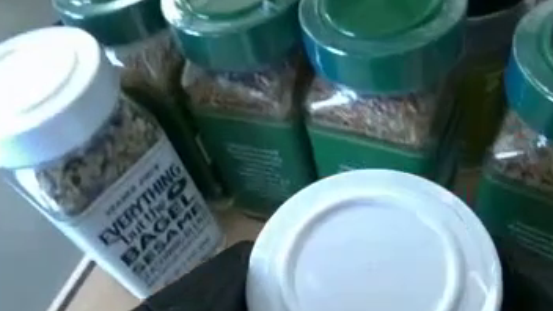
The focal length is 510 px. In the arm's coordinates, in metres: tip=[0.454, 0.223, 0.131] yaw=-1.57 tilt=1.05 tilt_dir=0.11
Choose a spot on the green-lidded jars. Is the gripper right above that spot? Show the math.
Green-lidded jars: pixel (387, 57)
Where the gripper would land: (366, 259)
Offset right in the image ~ 0.009 m
Offset up in the image ~ 0.044 m
Image right, in the arm's axes = (cos(yaw), sin(yaw)) = (cos(-1.57), sin(-1.57)) = (0.001, -1.000)
Image up, in the arm's axes = (-sin(yaw), cos(yaw)) = (1.000, 0.001)
Move = offset right * image right + offset up * image up = 0.009 * (0.001, -1.000) + 0.044 * (1.000, 0.001) = (0.044, -0.009) m
Target = tip + move = (0.454, 0.223) + (0.044, -0.009) = (0.498, 0.214) m
Distance to move = sqrt(0.044**2 + (-0.009)**2) = 0.045 m
Lined up (within 0.02 m)? 0.045 >= 0.02, so no
